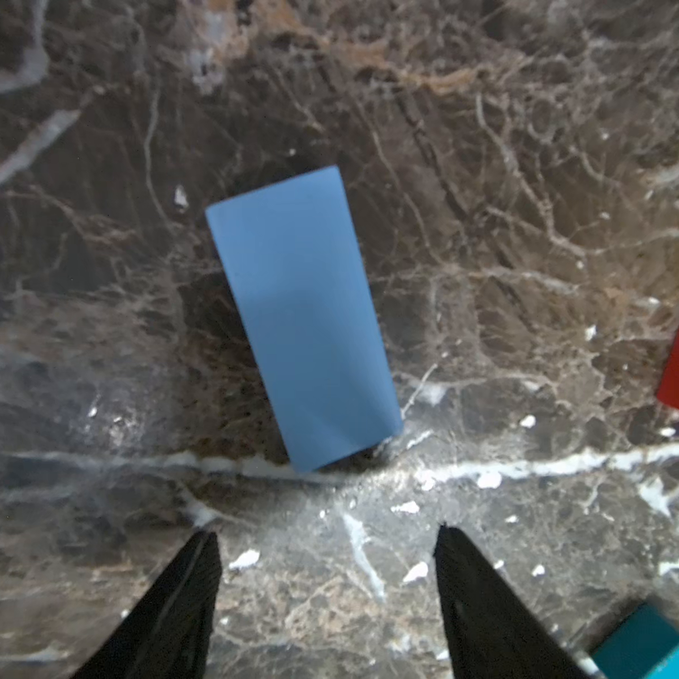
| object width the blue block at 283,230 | 2.8 cm |
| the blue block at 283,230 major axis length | 6.0 cm |
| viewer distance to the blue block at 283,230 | 8.0 cm |
